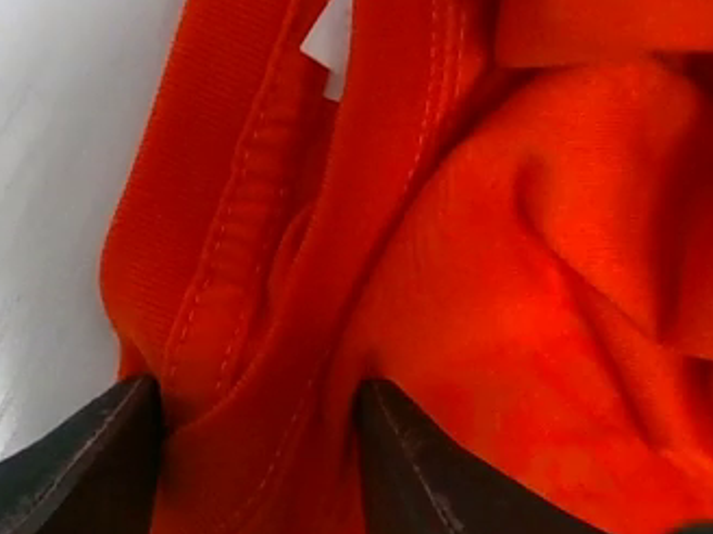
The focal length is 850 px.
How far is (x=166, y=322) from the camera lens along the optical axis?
13.7 cm

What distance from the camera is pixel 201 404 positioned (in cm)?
13.9

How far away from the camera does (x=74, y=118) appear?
14.1 centimetres

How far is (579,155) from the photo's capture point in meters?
0.14

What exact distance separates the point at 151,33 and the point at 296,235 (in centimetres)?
4.2

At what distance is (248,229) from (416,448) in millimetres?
50

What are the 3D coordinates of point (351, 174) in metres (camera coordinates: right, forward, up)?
(-0.001, 0.135, 0.015)

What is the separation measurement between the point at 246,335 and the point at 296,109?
3.8 cm

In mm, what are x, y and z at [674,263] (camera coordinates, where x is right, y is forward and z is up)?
(53, 146, 0)

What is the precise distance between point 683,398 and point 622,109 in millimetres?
50

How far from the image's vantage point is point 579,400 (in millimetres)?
150

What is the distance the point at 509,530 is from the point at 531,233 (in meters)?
0.07

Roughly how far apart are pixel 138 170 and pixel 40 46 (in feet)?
0.09

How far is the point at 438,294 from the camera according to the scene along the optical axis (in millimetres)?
141

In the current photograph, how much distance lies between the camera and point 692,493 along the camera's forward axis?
0.15 metres

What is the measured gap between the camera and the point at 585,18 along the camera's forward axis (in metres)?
0.12

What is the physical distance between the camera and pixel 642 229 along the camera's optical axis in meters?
0.14

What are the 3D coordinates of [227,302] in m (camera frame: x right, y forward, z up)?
(-0.021, 0.139, -0.006)
